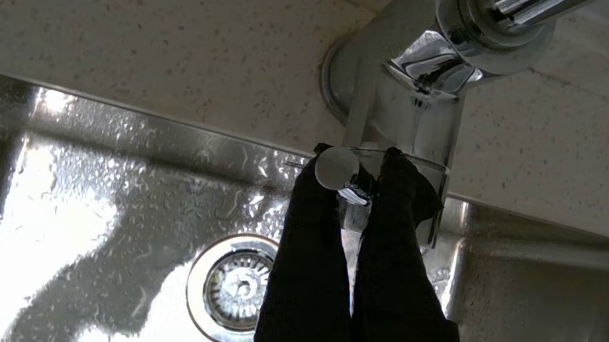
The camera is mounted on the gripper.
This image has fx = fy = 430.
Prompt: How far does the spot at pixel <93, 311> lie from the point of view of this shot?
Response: 40.4 cm

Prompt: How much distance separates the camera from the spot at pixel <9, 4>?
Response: 22.0 cm

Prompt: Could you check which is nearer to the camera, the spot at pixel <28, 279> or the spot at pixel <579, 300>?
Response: the spot at pixel <579, 300>

